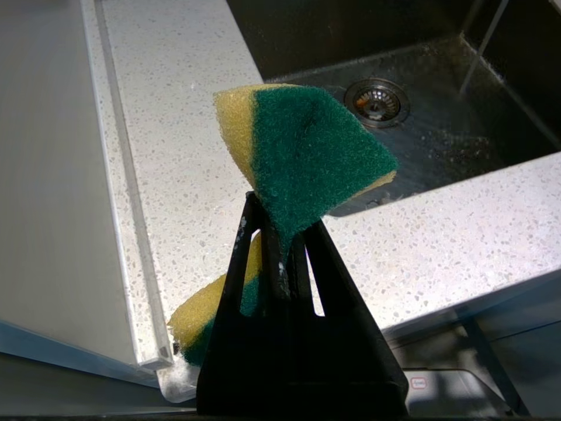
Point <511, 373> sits 860 mm from the camera.
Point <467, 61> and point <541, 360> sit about 582 mm from each other.
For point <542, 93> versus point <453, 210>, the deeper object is point <542, 93>.
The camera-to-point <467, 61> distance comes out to 702 mm.
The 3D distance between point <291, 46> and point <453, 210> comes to 409 mm.
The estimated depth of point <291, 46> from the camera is 627 mm.
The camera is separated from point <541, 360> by 782 mm.
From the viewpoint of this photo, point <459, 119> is 645 mm away.
